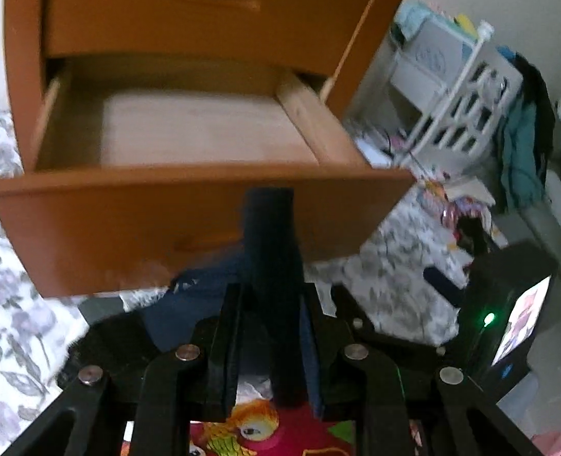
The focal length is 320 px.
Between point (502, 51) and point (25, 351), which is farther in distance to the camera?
point (502, 51)

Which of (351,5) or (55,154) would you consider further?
(351,5)

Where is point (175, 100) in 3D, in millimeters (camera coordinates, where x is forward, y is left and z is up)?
(413, 151, 184)

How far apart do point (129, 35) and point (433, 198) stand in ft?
2.52

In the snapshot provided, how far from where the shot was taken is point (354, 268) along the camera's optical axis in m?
0.57

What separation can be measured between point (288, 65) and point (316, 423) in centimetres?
39.8

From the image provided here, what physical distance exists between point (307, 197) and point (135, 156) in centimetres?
20.2

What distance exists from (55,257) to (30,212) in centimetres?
5.5

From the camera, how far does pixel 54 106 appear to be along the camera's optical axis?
0.25 metres

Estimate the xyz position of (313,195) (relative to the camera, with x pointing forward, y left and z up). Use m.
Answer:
(0.265, -0.028, 0.027)

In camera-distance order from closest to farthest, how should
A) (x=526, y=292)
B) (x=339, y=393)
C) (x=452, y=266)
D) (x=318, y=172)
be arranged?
(x=339, y=393) → (x=526, y=292) → (x=318, y=172) → (x=452, y=266)

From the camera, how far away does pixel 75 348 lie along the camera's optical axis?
0.21m

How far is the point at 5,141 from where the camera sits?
439mm

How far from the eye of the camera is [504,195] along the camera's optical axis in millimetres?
802

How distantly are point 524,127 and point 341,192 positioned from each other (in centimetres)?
89.3

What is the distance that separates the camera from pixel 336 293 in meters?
0.23

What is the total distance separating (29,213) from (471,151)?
1158 mm

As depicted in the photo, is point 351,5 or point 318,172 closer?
point 318,172

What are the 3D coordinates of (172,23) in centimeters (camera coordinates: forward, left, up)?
(26.9, 11.3, 21.6)

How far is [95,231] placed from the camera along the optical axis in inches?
7.77

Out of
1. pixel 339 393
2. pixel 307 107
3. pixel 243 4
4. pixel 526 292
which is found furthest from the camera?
pixel 307 107

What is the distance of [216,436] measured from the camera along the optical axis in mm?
205

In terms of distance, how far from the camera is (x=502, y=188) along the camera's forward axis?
803mm
